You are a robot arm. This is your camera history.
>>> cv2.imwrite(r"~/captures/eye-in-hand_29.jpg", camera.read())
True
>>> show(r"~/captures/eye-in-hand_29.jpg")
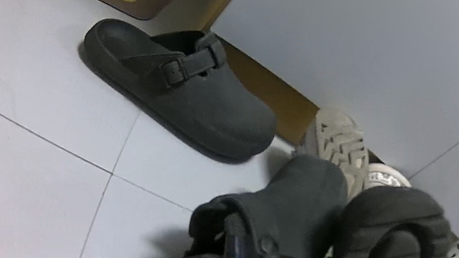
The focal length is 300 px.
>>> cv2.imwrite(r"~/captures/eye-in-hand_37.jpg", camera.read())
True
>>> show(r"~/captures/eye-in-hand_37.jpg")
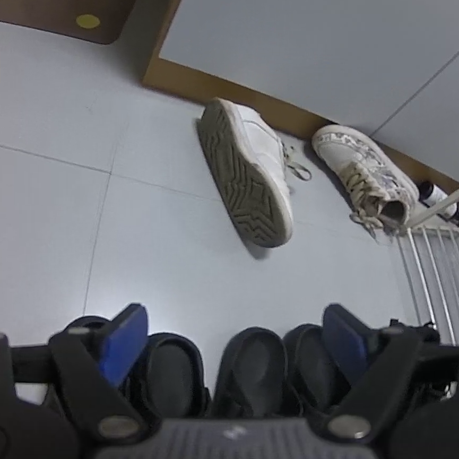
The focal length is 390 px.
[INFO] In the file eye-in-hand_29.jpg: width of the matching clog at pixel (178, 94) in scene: 12.6 centimetres
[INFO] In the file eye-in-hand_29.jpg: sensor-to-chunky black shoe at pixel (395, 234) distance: 19.8 centimetres
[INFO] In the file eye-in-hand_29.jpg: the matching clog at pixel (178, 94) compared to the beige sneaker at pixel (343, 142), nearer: the matching clog
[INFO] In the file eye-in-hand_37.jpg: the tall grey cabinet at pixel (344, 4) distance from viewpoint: 54.0 centimetres
